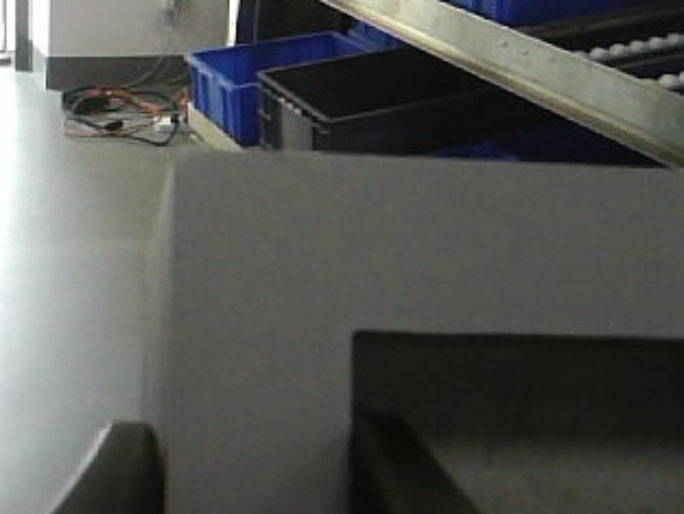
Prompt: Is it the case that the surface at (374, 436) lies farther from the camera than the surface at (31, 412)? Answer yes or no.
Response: No.

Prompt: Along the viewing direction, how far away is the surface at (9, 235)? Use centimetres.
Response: 260.9 cm.

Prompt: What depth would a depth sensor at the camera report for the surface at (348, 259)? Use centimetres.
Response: 12.1 cm.

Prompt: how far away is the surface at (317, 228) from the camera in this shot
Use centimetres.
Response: 12.1 cm.

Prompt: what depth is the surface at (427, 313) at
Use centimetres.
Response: 12.2 cm.

